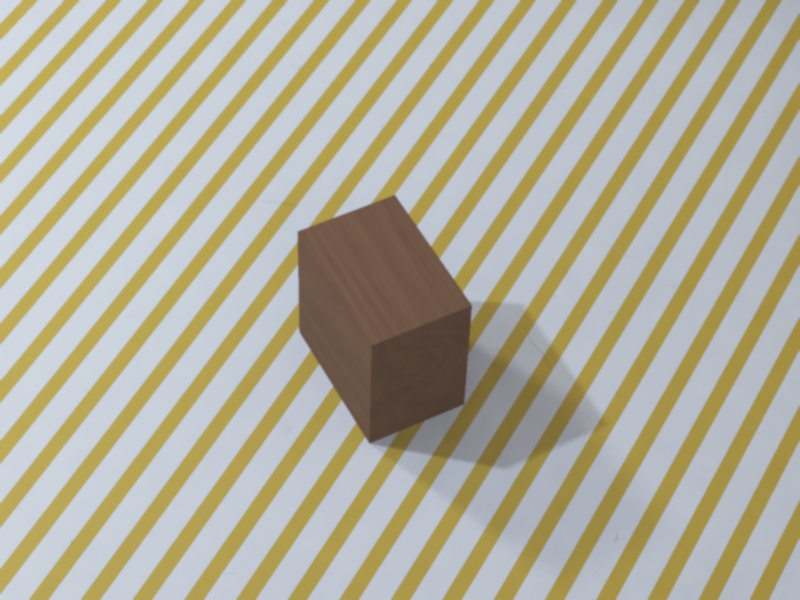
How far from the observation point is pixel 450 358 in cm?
56.5

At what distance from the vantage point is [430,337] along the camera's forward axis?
553 mm

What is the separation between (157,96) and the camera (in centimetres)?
65.5

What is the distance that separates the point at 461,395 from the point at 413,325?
0.041 meters

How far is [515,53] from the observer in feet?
2.199

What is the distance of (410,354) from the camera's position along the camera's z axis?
0.554 metres

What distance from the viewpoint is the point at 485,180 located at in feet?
2.088

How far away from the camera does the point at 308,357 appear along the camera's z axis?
0.594 meters

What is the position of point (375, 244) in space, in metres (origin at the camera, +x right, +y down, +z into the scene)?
(-0.006, -0.014, 0.564)

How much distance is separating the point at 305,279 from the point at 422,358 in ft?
0.133

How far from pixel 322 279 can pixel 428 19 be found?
147mm

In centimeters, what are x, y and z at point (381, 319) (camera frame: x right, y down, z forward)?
(-0.5, 0.5, 54.8)

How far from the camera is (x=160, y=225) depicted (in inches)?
24.50

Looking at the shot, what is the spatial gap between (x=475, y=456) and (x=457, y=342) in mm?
33

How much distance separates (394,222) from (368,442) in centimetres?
5.9

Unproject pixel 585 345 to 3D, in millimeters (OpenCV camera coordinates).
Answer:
(51, 13, 599)

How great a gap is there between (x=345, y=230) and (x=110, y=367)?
0.078 meters

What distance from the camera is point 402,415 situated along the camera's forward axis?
1.882ft
